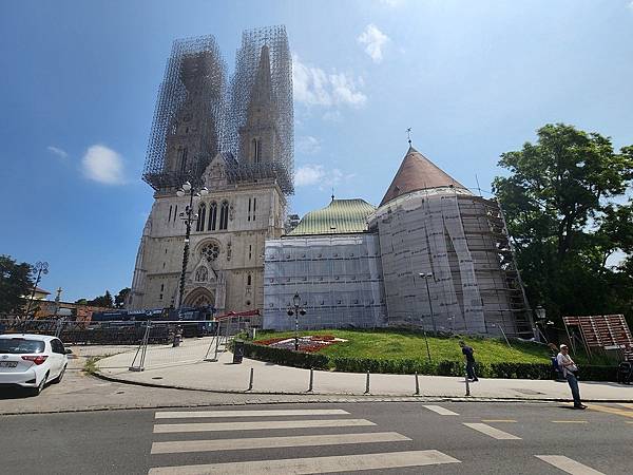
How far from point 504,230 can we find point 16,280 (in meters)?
61.2

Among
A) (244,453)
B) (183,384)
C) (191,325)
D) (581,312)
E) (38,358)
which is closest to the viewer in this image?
(244,453)

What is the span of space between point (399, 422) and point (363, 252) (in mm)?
28235

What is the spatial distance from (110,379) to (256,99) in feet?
173

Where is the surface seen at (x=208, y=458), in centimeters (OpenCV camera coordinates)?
(-140, 286, 423)

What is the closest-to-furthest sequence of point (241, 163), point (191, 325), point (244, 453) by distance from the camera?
point (244, 453) → point (191, 325) → point (241, 163)

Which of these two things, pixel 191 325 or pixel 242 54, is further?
pixel 242 54

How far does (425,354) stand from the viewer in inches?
635

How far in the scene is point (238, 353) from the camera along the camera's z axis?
607 inches

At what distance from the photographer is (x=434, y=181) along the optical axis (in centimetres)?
3284

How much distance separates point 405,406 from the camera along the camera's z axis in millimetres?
7898

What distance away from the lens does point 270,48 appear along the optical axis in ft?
186

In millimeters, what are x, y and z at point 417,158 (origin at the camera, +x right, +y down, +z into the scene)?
(11195, -8733, 36344)

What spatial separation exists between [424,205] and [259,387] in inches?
925

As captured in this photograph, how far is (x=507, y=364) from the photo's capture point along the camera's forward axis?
1391 cm

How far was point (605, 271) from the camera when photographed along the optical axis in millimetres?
24469

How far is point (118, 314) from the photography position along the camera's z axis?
118 feet

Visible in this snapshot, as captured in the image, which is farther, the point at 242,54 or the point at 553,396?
the point at 242,54

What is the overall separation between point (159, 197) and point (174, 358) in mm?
41071

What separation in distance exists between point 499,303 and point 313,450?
2484 cm

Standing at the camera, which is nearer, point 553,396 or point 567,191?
point 553,396

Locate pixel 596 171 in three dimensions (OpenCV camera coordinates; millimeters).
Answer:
(20339, -4788, 23750)

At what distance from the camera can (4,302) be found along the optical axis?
43938mm
